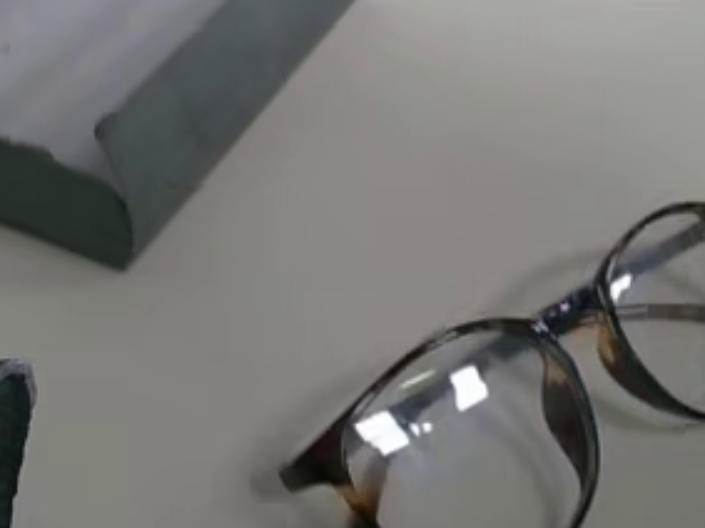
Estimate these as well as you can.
- Which one is more in the foreground, the point at [477, 504] or the point at [8, 462]?
- In the depth comparison of the point at [477, 504] and the point at [8, 462], the closer one is the point at [8, 462].
- Which one is more in the foreground, the point at [546, 312] or the point at [536, 494]?
- In the depth comparison of the point at [546, 312] and the point at [536, 494], the closer one is the point at [536, 494].
- How far does the camera sit from the point at [536, 459]?
- Relative to the camera, the point at [536, 459] sits at a depth of 19.8 centimetres.
- how far apart the point at [8, 462] and the point at [477, 504]
- A straight line from the point at [8, 462] to the point at [477, 504] would be 11.5 centimetres long.
- how far away is the point at [536, 494] from the point at [546, 312]
- The distance of the point at [546, 312] from the point at [536, 494] is about 4.8 centimetres.
- depth from camera for the point at [397, 402]
- The distance from the camera to the point at [397, 402] is 20.5 centimetres.
